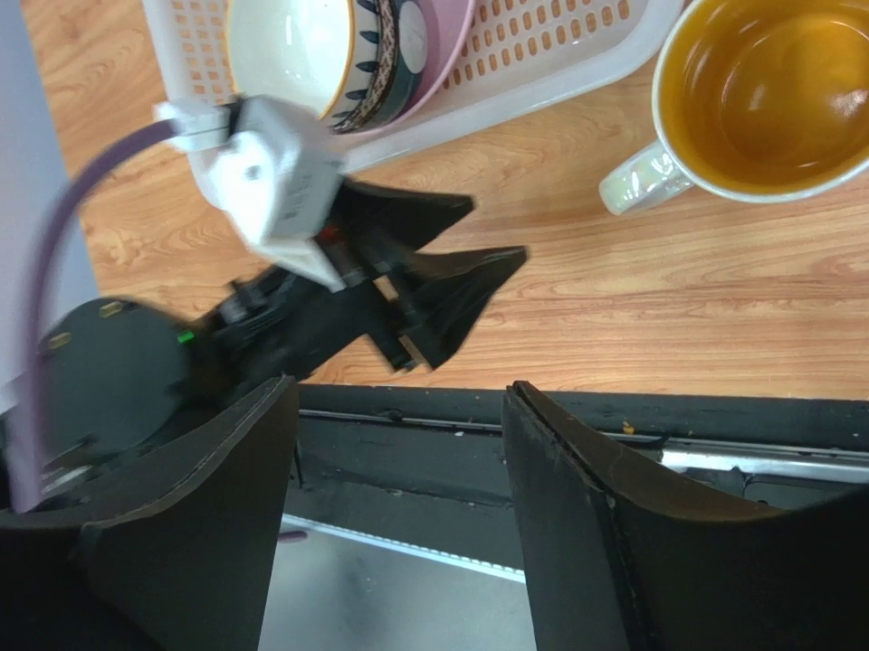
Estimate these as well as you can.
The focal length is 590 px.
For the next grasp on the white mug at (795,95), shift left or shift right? right
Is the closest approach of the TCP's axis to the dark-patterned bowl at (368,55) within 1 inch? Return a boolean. False
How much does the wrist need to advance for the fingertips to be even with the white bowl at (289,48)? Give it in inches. 11.1
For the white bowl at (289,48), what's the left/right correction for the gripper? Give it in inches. 2.7 left
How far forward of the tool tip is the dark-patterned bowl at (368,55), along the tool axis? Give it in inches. 9.8
